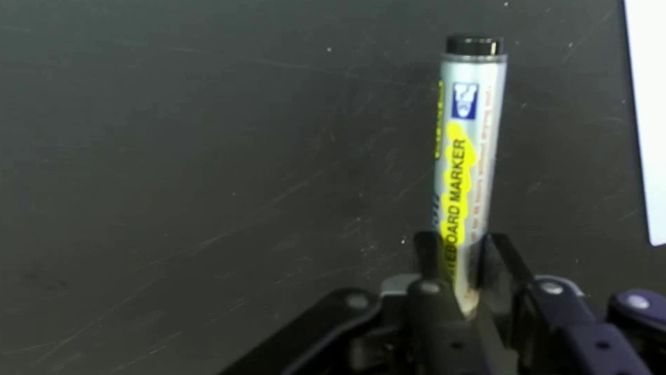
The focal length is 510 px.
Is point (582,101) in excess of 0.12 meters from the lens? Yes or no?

Yes.

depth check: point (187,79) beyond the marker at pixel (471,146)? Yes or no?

Yes.

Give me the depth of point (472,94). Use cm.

Its depth is about 14.3 centimeters.

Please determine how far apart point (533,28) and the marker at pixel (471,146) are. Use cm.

I get 6.6 centimeters.

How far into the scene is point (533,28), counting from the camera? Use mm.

Approximately 183 millimeters.

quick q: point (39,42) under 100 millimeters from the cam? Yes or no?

No.

